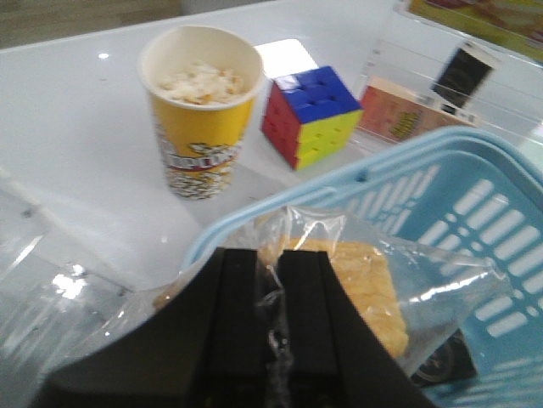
Question: Which is it for the yellow popcorn cup to reach the golden-brown bread: farther from the camera, or closer to it?
Answer: closer

Question: From the golden-brown bread, is the yellow popcorn cup down or up in the frame?
Answer: up

Question: The yellow popcorn cup is fixed in place; which horizontal direction should the golden-brown bread be shifted to reach it?
Answer: left

Question: Suppose the fingers open to 80 mm. Is the yellow popcorn cup too wide to slip between them? Reply YES or NO.
Answer: YES

